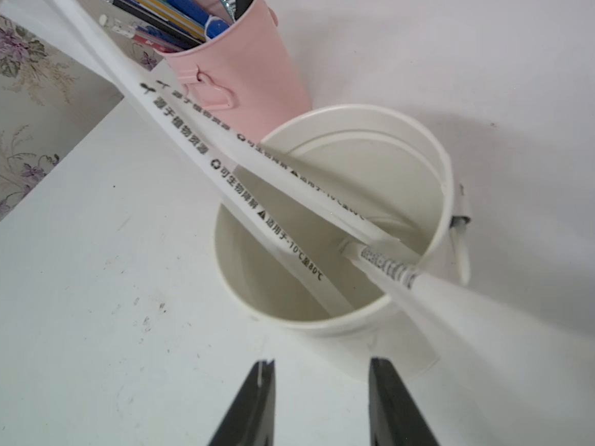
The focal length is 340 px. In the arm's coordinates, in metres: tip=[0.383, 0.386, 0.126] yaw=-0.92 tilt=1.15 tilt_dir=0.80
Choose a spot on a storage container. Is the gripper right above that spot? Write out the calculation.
Storage container: at (351, 334)
Going straight down, the gripper lands at: (387, 423)
Error right in the picture ≈ 0.007 m, after correcting for the viewing angle (in raw pixels, the point is left of the landing spot)
Error up in the picture ≈ 0.014 m
Picture right, in the arm's axes = (cos(yaw), sin(yaw)) = (cos(-0.92), sin(-0.92)) = (0.606, -0.796)
Picture up, in the arm's axes = (-sin(yaw), cos(yaw)) = (0.796, 0.606)
Move = error right * picture right + error up * picture up = 0.007 * (0.606, -0.796) + 0.014 * (0.796, 0.606) = (0.015, 0.003) m
New position = tip + move = (0.383, 0.386) + (0.015, 0.003) = (0.398, 0.389) m
Length of the move = sqrt(0.015^2 + 0.003^2) = 0.015 m
Lined up (within 0.02 m)? 0.015 < 0.02, so yes
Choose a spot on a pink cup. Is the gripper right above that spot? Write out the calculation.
Pink cup: at (246, 78)
Going straight down, the gripper lands at: (387, 423)
Error right in the picture ≈ -0.071 m
Error up in the picture ≈ 0.200 m
Picture right, in the arm's axes = (cos(yaw), sin(yaw)) = (cos(-0.92), sin(-0.92)) = (0.606, -0.796)
Picture up, in the arm's axes = (-sin(yaw), cos(yaw)) = (0.796, 0.606)
Move = error right * picture right + error up * picture up = -0.071 * (0.606, -0.796) + 0.200 * (0.796, 0.606) = (0.116, 0.178) m
New position = tip + move = (0.383, 0.386) + (0.116, 0.178) = (0.499, 0.564) m
Length of the move = sqrt(0.116^2 + 0.178^2) = 0.212 m
Lined up (within 0.02 m)? 0.212 >= 0.02, so no
